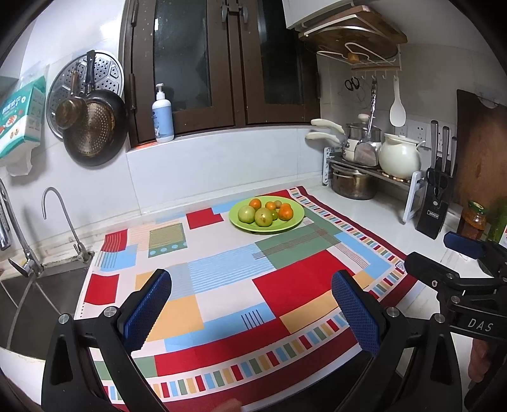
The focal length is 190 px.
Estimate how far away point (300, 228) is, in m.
0.514
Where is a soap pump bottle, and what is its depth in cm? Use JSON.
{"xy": [163, 117], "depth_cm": 47.9}
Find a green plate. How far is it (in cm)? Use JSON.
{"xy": [293, 219], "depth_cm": 53.2}
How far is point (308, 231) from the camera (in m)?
0.498
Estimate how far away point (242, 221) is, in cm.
53.2
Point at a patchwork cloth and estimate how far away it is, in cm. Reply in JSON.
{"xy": [222, 278], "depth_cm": 37.0}
